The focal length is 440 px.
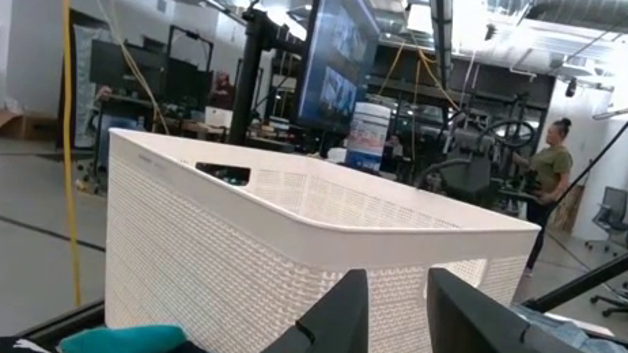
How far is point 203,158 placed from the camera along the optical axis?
565mm

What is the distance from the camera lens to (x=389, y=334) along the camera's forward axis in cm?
28.0

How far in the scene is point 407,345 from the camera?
29.9 cm

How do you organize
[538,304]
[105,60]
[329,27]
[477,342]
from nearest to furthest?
[477,342] → [538,304] → [329,27] → [105,60]

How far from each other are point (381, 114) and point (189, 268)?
1080 mm

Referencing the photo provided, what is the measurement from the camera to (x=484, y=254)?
0.331 metres

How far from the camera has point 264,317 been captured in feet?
0.830

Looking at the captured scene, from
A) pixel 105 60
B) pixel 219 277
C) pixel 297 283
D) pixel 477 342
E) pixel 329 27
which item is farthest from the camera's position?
pixel 105 60

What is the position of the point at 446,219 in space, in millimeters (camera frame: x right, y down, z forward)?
(148, 48, 480)

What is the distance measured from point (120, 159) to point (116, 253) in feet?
0.322

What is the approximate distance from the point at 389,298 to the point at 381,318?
0.047 feet

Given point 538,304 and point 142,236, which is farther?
point 538,304

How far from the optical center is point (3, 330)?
2098mm

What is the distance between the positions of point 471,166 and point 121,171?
40.5cm

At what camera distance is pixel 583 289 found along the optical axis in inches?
26.77

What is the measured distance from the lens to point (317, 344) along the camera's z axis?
66mm

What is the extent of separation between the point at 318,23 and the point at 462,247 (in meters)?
0.927

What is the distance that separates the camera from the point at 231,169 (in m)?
0.594

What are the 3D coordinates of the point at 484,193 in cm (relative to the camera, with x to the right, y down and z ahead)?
(22.2, 2.2, 55.5)

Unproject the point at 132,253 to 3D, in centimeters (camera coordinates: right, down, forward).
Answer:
(-16.9, 7.3, 42.4)

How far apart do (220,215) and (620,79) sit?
6.517 m

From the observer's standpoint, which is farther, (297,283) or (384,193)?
(384,193)

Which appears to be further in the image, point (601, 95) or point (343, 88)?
point (601, 95)
